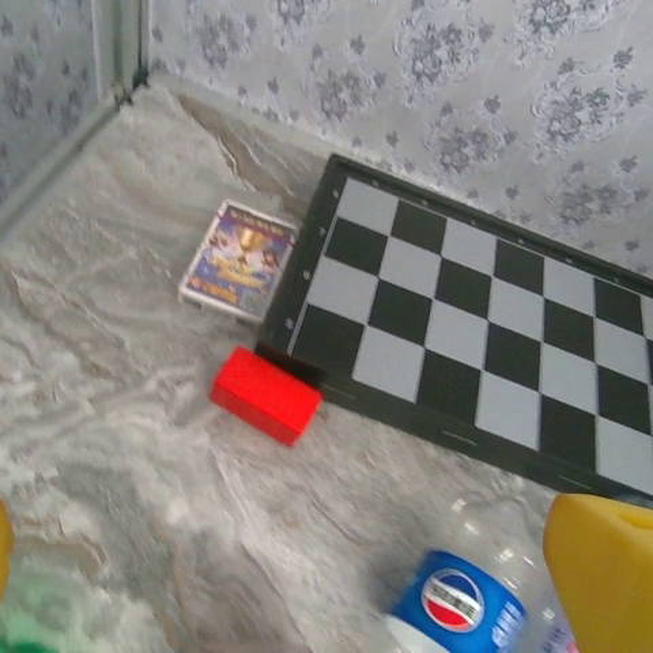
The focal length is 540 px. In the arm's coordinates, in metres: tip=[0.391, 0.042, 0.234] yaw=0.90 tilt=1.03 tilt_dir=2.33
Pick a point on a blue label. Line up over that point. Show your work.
Blue label: pixel (455, 604)
Going straight down, the gripper lands at: (183, 618)
Gap right in the picture ~ 0.123 m
Gap up in the picture ~ 0.004 m
Picture right, in the arm's axes = (cos(yaw), sin(yaw)) = (cos(0.90), sin(0.90)) = (0.622, 0.783)
Picture up, in the arm's axes = (-sin(yaw), cos(yaw)) = (-0.783, 0.622)
Move = gap right * picture right + gap up * picture up = 0.123 * (0.622, 0.783) + 0.004 * (-0.783, 0.622) = (0.073, 0.099) m
Goal = tip + move = (0.391, 0.042) + (0.073, 0.099) = (0.464, 0.141) m
Distance to move = sqrt(0.073**2 + 0.099**2) = 0.123 m
Lined up to begin with (within 0.02 m)? 0.123 >= 0.02, so no
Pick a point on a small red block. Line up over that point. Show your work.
Small red block: pixel (264, 393)
Going straight down, the gripper lands at: (183, 618)
Gap right in the picture ~ 0.035 m
Gap up in the picture ~ 0.115 m
Picture right, in the arm's axes = (cos(yaw), sin(yaw)) = (cos(0.90), sin(0.90)) = (0.622, 0.783)
Picture up, in the arm's axes = (-sin(yaw), cos(yaw)) = (-0.783, 0.622)
Move = gap right * picture right + gap up * picture up = 0.035 * (0.622, 0.783) + 0.115 * (-0.783, 0.622) = (-0.068, 0.099) m
Goal = tip + move = (0.391, 0.042) + (-0.068, 0.099) = (0.323, 0.141) m
Distance to move = sqrt((-0.068)**2 + 0.099**2) = 0.120 m
Lined up to begin with (within 0.02 m)? 0.120 >= 0.02, so no
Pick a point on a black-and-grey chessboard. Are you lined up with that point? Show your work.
Black-and-grey chessboard: pixel (506, 342)
Going straight down, the gripper lands at: (183, 618)
Gap right in the picture ~ 0.196 m
Gap up in the picture ~ 0.162 m
Picture right, in the arm's axes = (cos(yaw), sin(yaw)) = (cos(0.90), sin(0.90)) = (0.622, 0.783)
Picture up, in the arm's axes = (-sin(yaw), cos(yaw)) = (-0.783, 0.622)
Move = gap right * picture right + gap up * picture up = 0.196 * (0.622, 0.783) + 0.162 * (-0.783, 0.622) = (-0.005, 0.254) m
Goal = tip + move = (0.391, 0.042) + (-0.005, 0.254) = (0.386, 0.296) m
Distance to move = sqrt((-0.005)**2 + 0.254**2) = 0.254 m
Lined up (within 0.02 m)? 0.254 >= 0.02, so no
